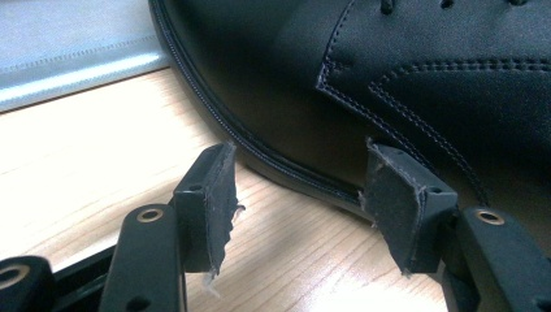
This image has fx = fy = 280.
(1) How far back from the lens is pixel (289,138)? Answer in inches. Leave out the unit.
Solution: 4.3
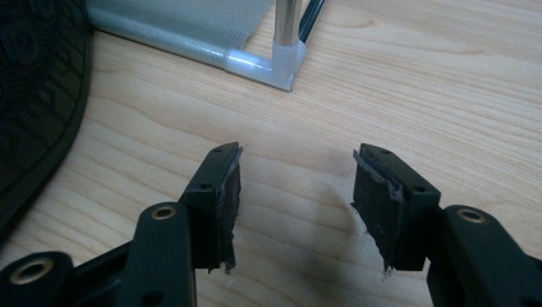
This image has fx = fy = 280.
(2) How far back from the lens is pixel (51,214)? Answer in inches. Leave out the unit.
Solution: 4.3
